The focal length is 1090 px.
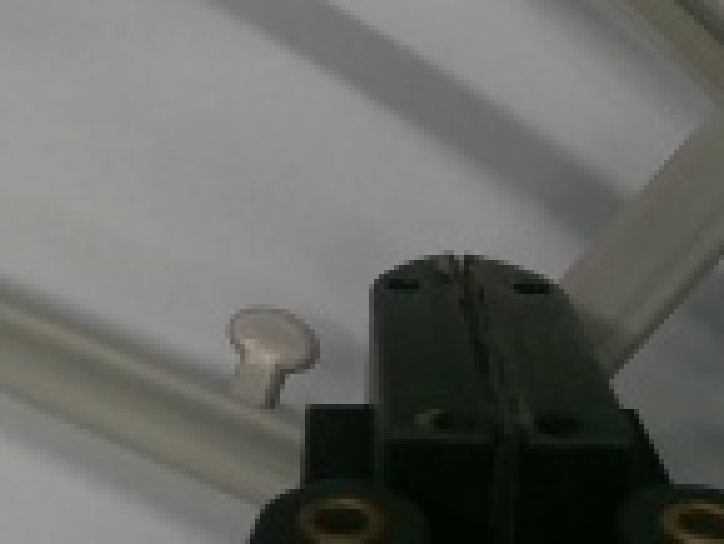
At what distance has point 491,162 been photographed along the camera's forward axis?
0.142m

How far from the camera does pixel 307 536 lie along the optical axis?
7.1 centimetres

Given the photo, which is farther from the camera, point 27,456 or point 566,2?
point 566,2

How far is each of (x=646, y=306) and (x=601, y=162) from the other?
34mm

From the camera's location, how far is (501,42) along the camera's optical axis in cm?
15.1

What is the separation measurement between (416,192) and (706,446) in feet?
0.153

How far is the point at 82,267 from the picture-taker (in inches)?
5.62

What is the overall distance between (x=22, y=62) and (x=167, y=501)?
0.243ft

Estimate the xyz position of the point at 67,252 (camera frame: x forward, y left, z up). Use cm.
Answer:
(14.4, 3.9, 0.3)

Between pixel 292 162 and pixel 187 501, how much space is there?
1.87 inches

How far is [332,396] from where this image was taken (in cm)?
12.5

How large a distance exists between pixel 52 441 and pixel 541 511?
0.066m

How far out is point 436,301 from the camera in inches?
4.00

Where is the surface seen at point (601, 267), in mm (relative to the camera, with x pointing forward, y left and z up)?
(114, -25, 1)

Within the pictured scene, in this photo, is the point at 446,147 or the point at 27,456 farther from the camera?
the point at 446,147

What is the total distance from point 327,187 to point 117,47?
0.041 metres

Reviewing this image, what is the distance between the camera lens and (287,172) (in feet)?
0.464

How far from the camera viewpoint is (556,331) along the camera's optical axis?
0.309 ft

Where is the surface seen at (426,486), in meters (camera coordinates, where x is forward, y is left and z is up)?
(0.079, -0.005, -0.015)

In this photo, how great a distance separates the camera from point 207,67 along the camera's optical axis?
0.155 meters
